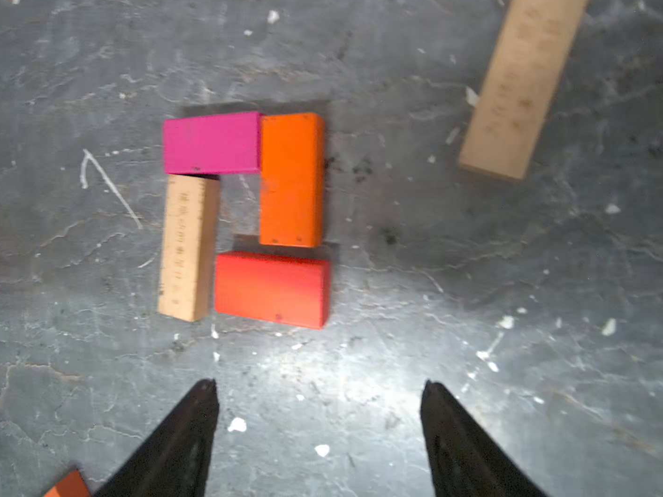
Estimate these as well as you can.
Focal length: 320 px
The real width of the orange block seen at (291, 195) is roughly 3.1 cm.
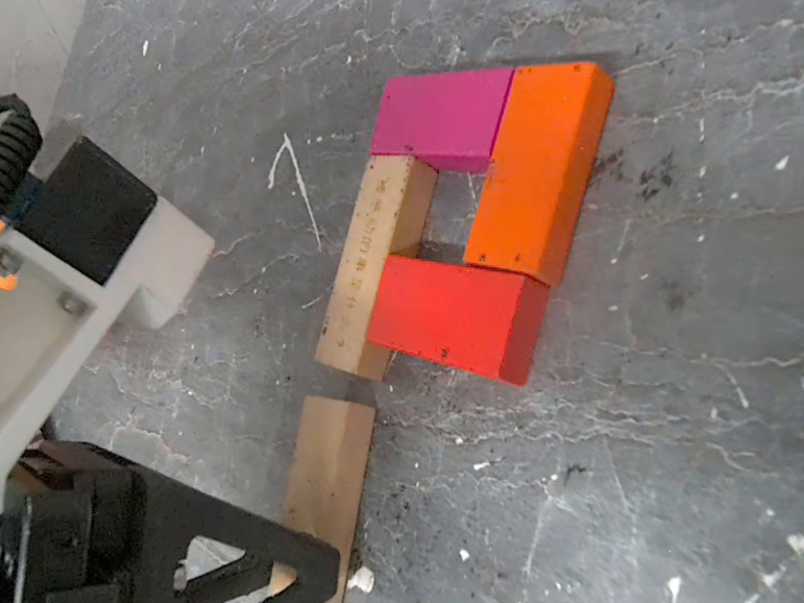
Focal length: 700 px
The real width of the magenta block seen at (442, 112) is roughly 3.1 cm.
